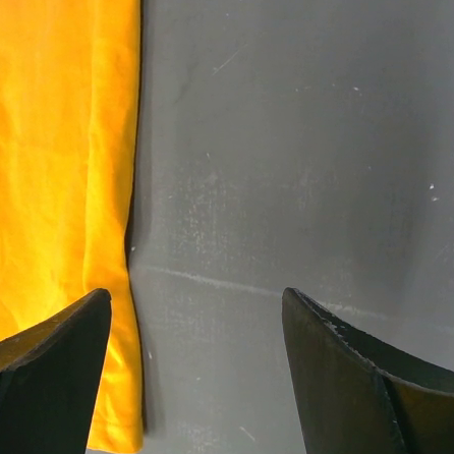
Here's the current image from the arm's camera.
Relative to the gripper, the orange cloth located at column 53, row 60 is on the left.
